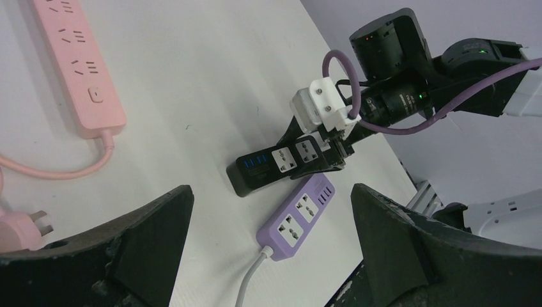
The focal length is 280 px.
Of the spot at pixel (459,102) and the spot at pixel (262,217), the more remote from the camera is the spot at pixel (262,217).
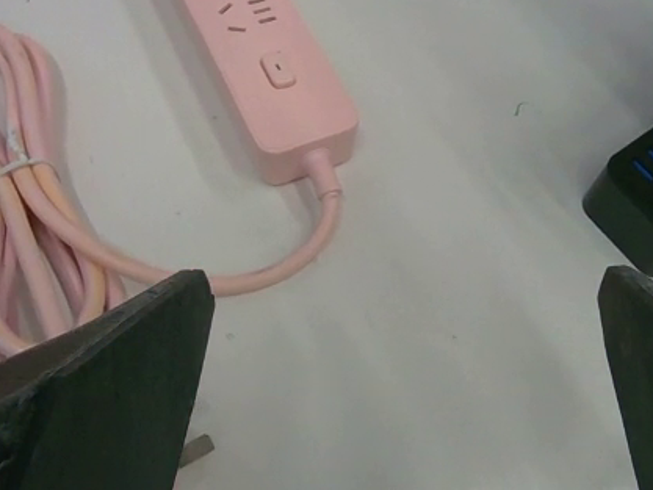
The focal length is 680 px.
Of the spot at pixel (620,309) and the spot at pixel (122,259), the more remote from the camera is the spot at pixel (122,259).
